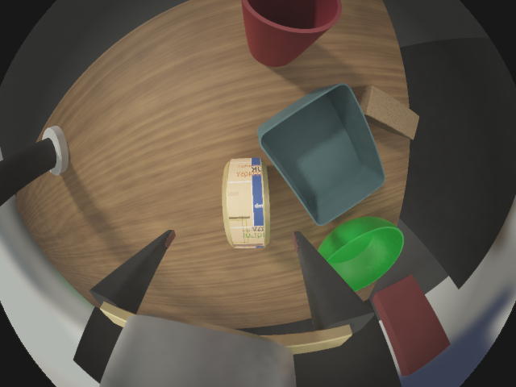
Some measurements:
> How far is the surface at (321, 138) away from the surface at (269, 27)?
approx. 137 mm
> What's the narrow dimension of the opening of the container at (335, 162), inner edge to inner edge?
approx. 86 mm
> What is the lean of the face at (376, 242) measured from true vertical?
approx. 40 deg
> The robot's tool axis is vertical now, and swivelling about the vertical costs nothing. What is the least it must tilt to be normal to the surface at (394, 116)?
approx. 0 deg
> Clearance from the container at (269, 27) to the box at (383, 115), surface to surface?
approx. 64 mm
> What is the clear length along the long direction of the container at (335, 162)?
approx. 107 mm
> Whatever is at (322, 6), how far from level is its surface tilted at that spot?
approx. 90 deg
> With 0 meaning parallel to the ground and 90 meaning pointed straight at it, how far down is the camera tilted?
approx. 62 deg
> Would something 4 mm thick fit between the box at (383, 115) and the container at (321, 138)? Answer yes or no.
yes
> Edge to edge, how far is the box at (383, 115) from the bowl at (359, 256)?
approx. 105 mm
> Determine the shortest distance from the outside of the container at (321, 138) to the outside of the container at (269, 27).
approx. 36 mm
